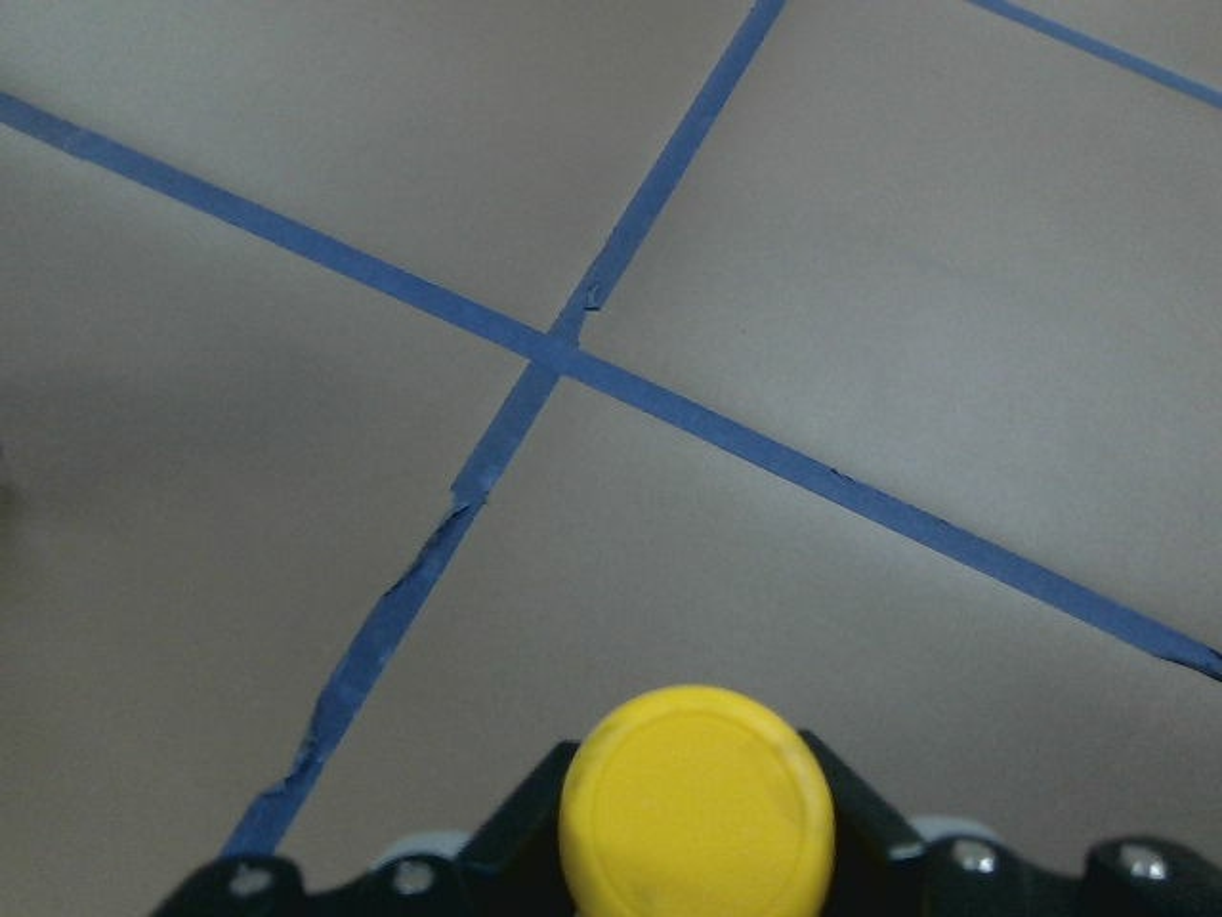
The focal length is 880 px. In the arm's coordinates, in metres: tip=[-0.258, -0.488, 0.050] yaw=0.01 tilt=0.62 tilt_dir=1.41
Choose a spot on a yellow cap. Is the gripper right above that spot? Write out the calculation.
Yellow cap: pixel (697, 801)
Where the gripper would land: (681, 785)
Gap right in the picture ≈ -0.005 m
Gap up in the picture ≈ -0.009 m
Picture right, in the arm's axes = (cos(yaw), sin(yaw)) = (cos(0.01), sin(0.01)) = (1.000, 0.010)
Picture up, in the arm's axes = (-sin(yaw), cos(yaw)) = (-0.010, 1.000)
Move = gap right × picture right + gap up × picture up = -0.005 × (1.000, 0.010) + (-0.009) × (-0.010, 1.000) = (-0.005, -0.009) m
Goal = tip + move = (-0.258, -0.488) + (-0.005, -0.009) = (-0.263, -0.497) m
Distance to move = √((-0.005)² + (-0.009)²) = 0.010 m
Lined up (within 0.02 m)? 0.010 < 0.02, so yes
